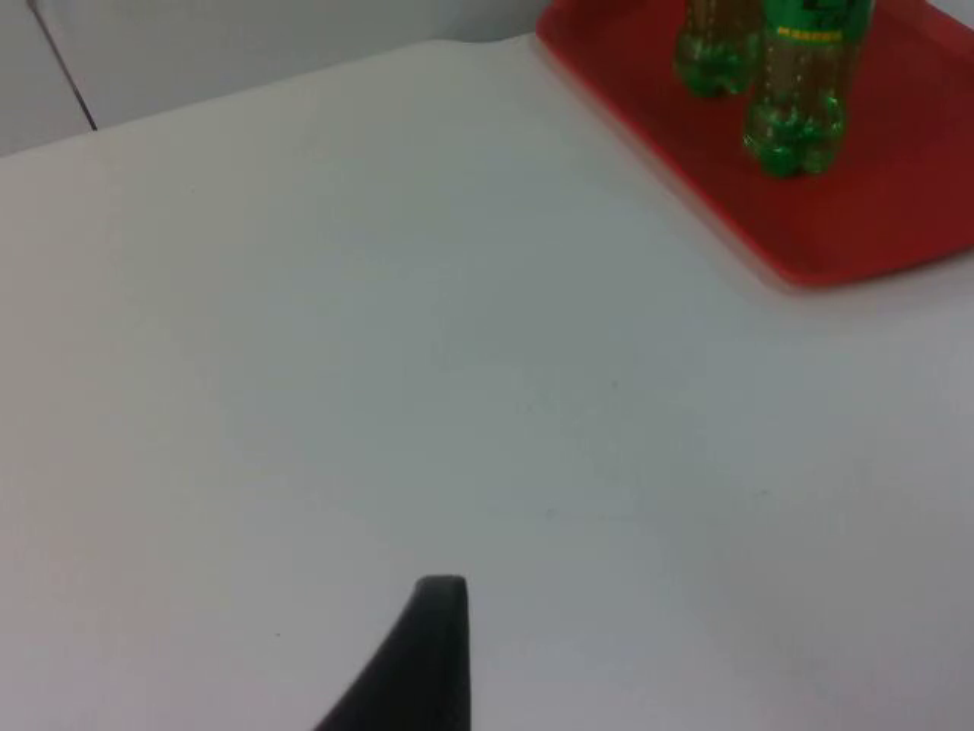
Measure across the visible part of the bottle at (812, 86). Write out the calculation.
Physical size ~ 5.5 cm
Edges: (755, 77), (846, 92)
Apparent size = sqrt((846 - 755)**2 + (92 - 77)**2) = 92 px
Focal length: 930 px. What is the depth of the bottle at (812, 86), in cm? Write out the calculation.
Distance = focal length * physical size / apparent size = 930 * 5.5 / 92 = 55.6 cm
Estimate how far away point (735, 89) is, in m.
0.653
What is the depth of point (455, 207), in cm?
61.0
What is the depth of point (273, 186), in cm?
64.1
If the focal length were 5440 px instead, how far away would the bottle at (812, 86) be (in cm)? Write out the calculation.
Distance = focal length * physical size / apparent size = 5440 * 5.5 / 92 = 325.2 cm
